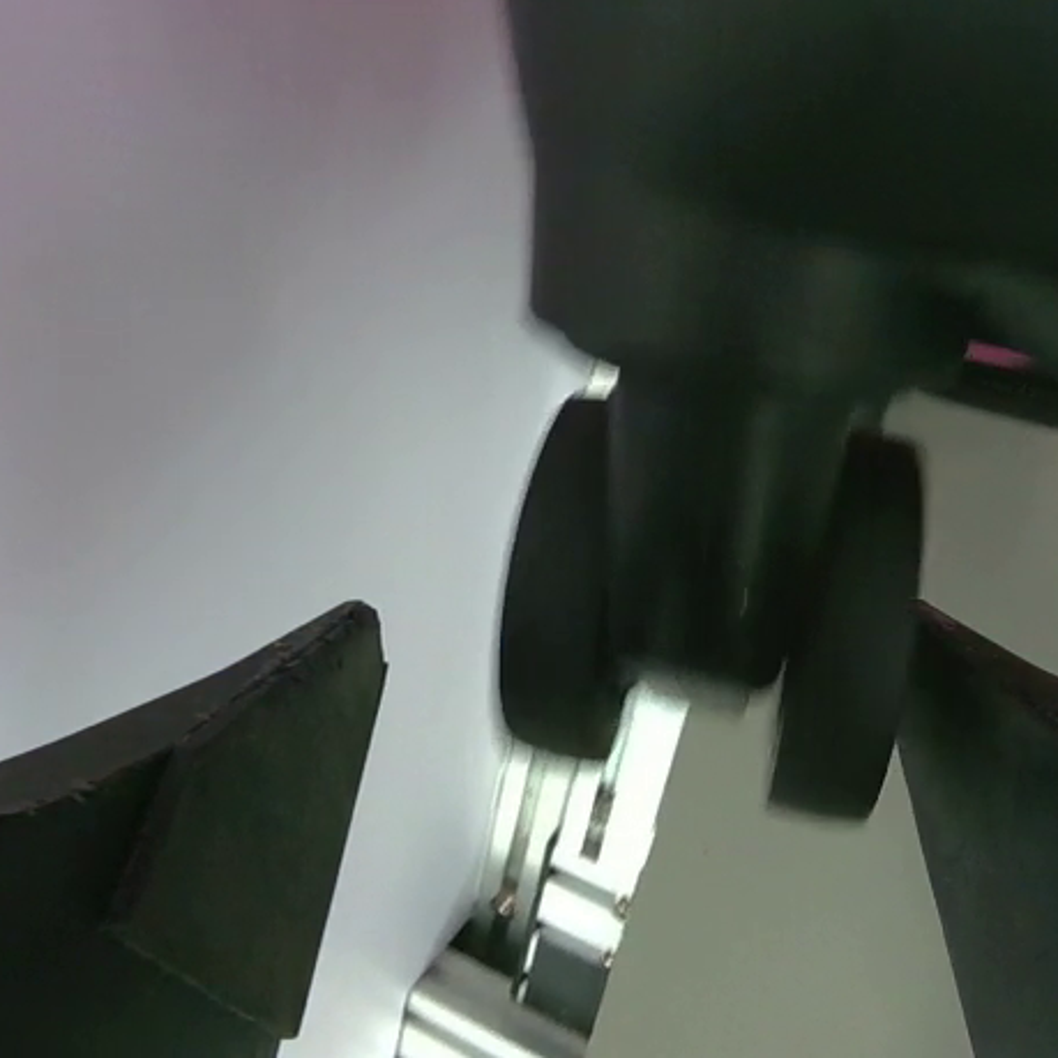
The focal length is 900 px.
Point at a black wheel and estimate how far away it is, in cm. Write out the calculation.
Location: (844, 690)
Endpoints: (818, 815), (893, 442)
Size in pixels = √((893 − 818)² + (815 − 442)²) = 380 px
True size ≈ 4.4 cm
Distance from the camera = focal length × true size / size in pixels = 900 × 4.4 / 380 = 10.4 cm
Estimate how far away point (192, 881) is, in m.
0.087
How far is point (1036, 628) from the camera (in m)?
0.262
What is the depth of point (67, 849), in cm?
6.8
